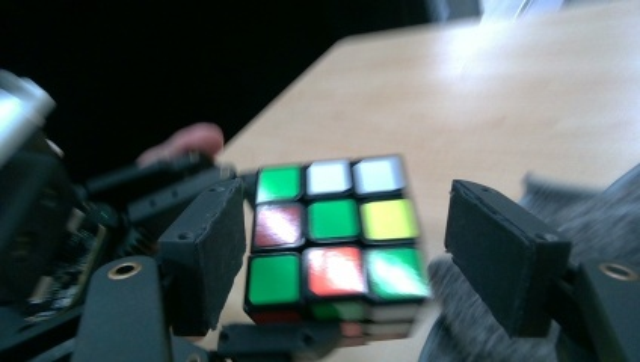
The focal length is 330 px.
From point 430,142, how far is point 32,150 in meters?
0.323

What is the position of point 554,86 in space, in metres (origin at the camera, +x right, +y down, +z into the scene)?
(0.243, -0.097, 0.336)

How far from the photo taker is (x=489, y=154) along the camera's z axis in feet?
0.987

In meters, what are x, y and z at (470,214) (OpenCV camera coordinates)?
(0.040, 0.009, 0.087)

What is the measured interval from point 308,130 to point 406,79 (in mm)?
162

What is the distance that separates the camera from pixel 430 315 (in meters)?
0.215

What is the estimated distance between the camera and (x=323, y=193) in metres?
0.138

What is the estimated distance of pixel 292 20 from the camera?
4.431 feet

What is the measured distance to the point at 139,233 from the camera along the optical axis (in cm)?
14.2

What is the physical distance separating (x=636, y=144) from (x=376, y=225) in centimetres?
25.6

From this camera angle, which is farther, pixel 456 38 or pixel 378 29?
pixel 378 29

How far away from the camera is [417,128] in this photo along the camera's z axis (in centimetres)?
37.8

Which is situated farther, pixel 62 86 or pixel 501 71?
pixel 62 86

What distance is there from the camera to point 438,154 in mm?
329

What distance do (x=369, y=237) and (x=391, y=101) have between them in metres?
0.357

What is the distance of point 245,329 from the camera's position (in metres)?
0.113

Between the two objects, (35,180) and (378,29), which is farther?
(378,29)

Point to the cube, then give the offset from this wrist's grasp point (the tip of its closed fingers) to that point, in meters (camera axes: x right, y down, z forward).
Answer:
(332, 227), offset (-0.004, 0.011, 0.015)
